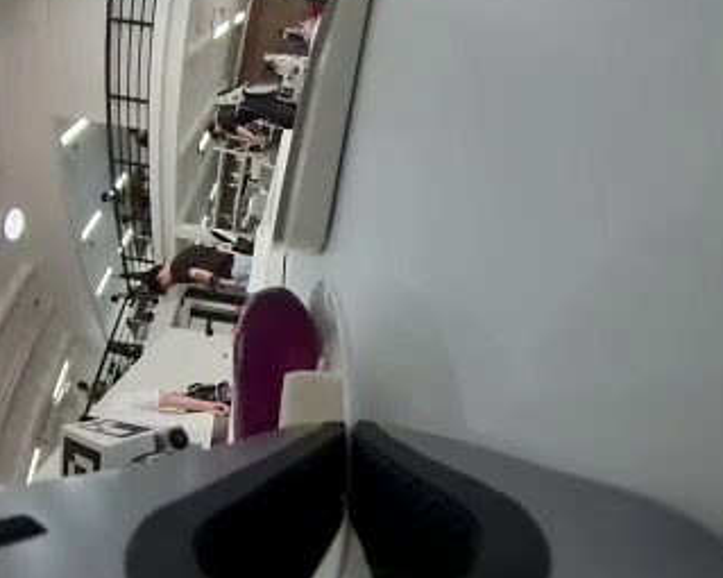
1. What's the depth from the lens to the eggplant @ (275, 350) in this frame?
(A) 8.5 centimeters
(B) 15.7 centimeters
B
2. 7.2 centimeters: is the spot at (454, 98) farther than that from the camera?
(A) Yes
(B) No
A
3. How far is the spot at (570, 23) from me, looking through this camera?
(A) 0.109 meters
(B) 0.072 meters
B
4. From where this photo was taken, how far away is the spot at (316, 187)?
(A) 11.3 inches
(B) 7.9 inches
A
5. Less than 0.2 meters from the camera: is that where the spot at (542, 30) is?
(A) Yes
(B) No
A
